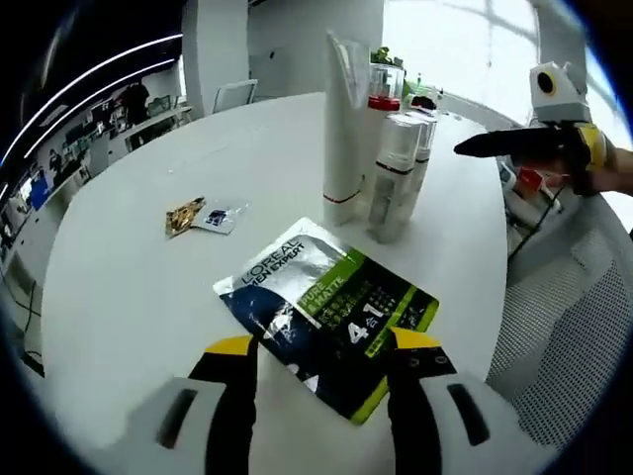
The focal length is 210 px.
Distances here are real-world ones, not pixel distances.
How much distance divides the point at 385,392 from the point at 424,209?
0.730ft

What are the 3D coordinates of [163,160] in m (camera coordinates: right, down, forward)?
(-0.415, -0.199, 0.406)

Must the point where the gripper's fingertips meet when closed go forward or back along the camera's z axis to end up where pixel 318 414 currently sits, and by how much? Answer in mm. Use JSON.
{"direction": "back", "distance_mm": 24}

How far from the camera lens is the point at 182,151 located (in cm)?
43.1

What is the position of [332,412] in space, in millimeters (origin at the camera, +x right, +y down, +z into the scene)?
(8, 115, 101)

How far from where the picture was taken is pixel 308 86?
238.5 cm

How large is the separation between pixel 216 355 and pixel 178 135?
837 mm

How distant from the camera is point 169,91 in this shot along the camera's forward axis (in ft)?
9.793

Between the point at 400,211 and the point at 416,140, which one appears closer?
the point at 416,140

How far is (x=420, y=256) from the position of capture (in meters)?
0.196

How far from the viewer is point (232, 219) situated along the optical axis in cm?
23.3

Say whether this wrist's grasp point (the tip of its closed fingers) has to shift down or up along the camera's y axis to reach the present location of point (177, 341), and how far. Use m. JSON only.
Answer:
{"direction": "down", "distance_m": 0.038}

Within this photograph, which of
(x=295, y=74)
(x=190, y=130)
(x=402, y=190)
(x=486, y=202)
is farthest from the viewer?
(x=295, y=74)

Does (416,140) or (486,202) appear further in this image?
(486,202)

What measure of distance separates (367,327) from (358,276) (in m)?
0.046

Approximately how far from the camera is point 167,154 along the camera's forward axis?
0.434m

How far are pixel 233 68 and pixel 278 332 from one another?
3.109 meters

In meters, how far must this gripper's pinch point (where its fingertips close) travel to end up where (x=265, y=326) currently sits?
0.046

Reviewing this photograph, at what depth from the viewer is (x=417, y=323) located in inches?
5.69

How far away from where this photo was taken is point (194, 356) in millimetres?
121

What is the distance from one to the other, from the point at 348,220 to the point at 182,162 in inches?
15.93

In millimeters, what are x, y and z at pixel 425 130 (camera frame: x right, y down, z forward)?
(85, -86, 138)

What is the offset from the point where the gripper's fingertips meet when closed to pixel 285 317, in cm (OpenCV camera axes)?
(-2.5, 1.0, 2.4)

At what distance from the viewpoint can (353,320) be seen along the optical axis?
0.483ft

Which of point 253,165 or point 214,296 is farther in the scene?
point 253,165

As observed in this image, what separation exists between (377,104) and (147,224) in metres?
0.333

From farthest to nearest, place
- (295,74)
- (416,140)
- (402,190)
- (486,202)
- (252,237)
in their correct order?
(295,74), (486,202), (252,237), (402,190), (416,140)
